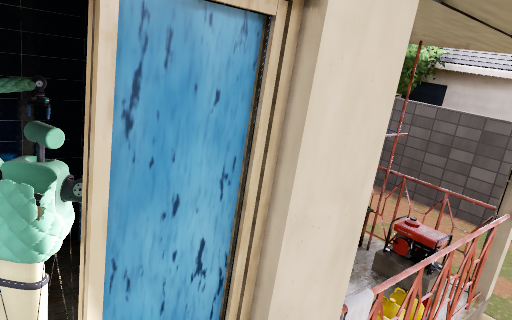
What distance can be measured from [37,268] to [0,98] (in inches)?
83.34

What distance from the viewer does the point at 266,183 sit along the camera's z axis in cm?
144.1

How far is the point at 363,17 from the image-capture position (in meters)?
1.364

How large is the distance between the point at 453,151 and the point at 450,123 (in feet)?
1.833

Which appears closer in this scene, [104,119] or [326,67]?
[104,119]

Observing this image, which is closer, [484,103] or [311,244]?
[311,244]

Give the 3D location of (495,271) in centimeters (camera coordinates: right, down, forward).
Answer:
(266.1, 123.9, 430.7)

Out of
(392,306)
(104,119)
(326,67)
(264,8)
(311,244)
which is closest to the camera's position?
(104,119)

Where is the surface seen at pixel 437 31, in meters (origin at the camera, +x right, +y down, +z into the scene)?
(1.581, -1.119, 3.378)

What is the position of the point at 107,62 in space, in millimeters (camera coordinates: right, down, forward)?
(-360, -236, 940)

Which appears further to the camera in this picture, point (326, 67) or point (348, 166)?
point (348, 166)

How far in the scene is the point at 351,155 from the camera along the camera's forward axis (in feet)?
5.203

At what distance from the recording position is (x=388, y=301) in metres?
3.390

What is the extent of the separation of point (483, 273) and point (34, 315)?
14.592 feet

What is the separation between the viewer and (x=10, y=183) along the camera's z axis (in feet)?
6.091

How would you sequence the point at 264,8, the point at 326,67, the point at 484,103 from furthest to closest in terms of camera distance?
the point at 484,103 → the point at 326,67 → the point at 264,8

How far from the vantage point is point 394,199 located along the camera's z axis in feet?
27.033

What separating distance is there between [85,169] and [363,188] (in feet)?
3.849

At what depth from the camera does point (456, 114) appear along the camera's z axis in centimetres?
759.7

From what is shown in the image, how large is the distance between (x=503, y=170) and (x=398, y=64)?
6745 millimetres

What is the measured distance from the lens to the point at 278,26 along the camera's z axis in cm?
126.6

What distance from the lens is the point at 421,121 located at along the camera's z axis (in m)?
8.115

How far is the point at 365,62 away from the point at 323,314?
1174mm
